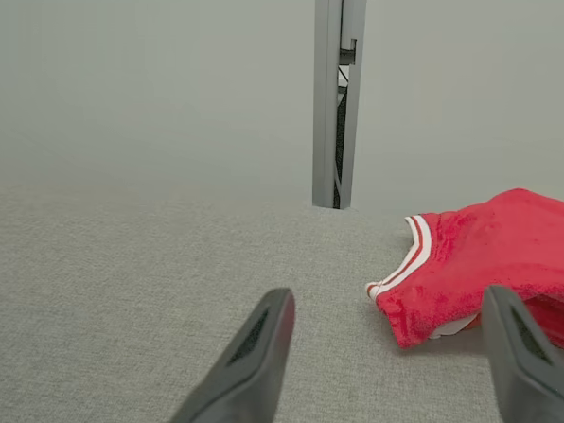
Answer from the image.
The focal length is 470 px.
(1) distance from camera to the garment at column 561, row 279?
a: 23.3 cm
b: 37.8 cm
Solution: a: 23.3 cm
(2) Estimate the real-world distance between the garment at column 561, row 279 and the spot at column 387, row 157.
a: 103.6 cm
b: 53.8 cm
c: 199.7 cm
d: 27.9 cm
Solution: b: 53.8 cm
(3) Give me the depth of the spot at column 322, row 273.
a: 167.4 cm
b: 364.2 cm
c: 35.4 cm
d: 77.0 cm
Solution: c: 35.4 cm
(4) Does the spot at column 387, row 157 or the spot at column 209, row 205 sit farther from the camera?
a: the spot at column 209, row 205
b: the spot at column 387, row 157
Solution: b: the spot at column 387, row 157
